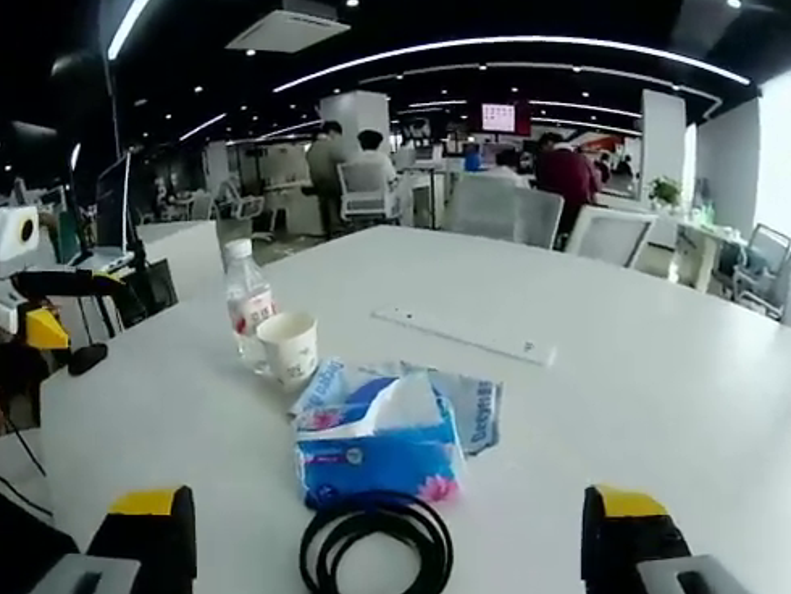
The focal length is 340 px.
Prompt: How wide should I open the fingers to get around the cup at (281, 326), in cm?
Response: A grasp on the cup at (281, 326) requires a jaw opening of about 6.1 centimeters.

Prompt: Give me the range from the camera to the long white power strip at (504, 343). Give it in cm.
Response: From where the picture was taken, the long white power strip at (504, 343) is about 48.3 centimeters away.

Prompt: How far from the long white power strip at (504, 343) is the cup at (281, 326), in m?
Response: Measured in 3D, the distance from the cup at (281, 326) to the long white power strip at (504, 343) is 0.314 meters.

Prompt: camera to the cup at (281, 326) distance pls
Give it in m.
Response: The camera is separated from the cup at (281, 326) by 0.421 meters.

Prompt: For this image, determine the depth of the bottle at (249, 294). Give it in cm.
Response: From the viewpoint of this photo, the bottle at (249, 294) is 39.5 centimeters away.

